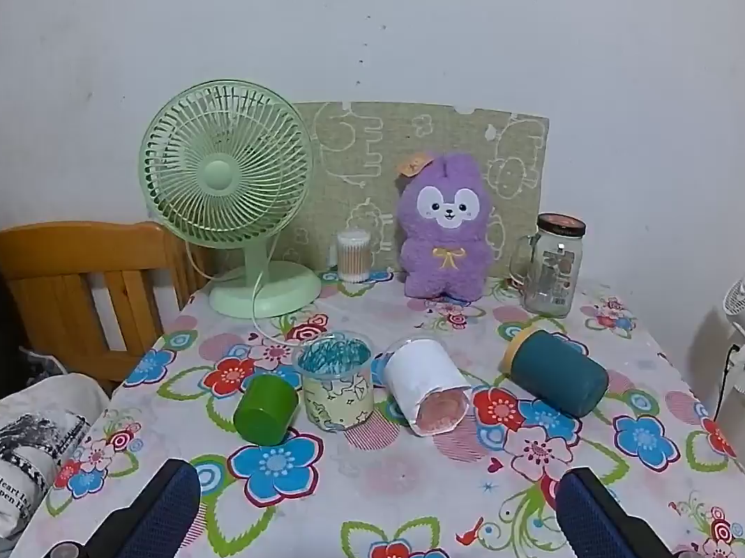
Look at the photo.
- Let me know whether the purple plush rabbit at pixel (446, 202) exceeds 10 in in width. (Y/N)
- N.
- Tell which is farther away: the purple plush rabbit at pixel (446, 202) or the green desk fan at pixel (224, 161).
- The purple plush rabbit.
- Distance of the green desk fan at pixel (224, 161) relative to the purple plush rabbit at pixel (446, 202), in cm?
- 31.6 cm.
